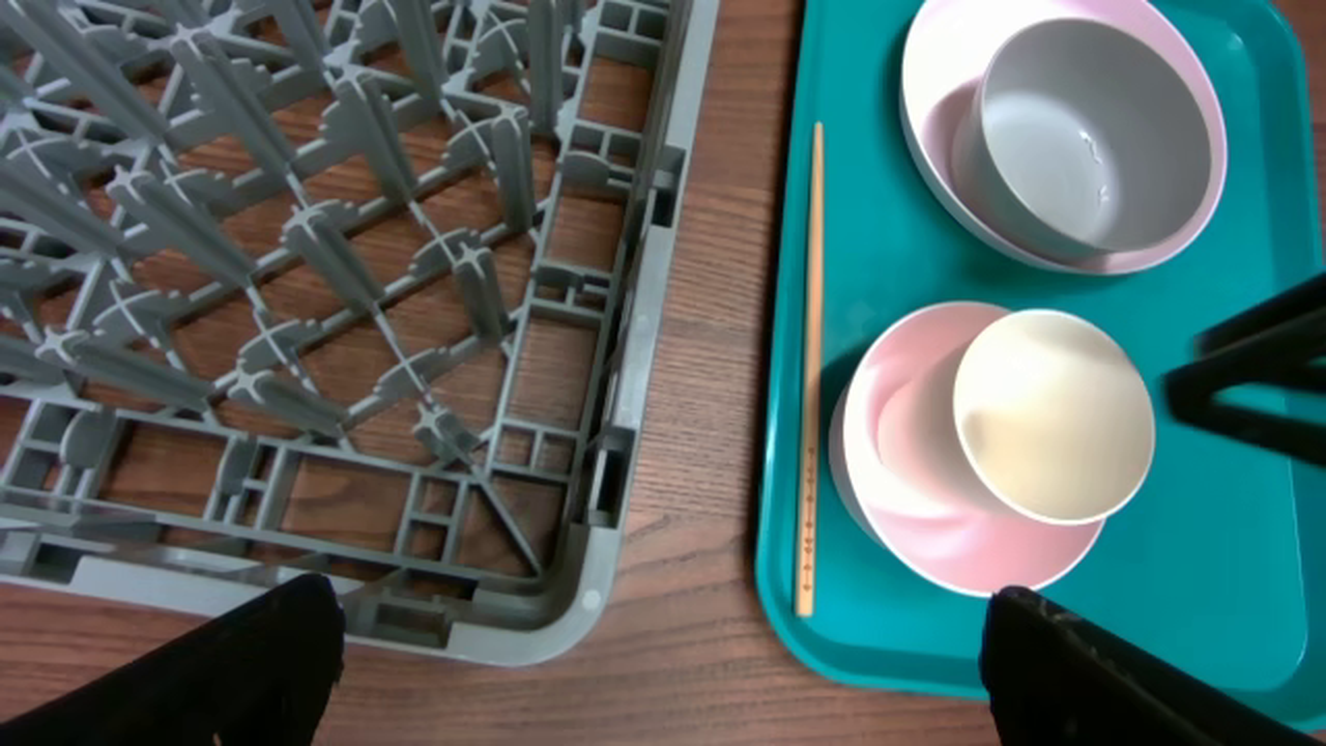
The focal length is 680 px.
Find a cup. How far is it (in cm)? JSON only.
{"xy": [1088, 175], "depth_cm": 36.1}
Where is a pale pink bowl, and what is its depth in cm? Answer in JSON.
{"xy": [978, 550], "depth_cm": 27.5}
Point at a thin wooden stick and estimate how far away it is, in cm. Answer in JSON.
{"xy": [817, 164], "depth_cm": 33.6}
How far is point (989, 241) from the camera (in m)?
0.34
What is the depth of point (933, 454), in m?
0.25
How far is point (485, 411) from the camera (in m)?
0.29
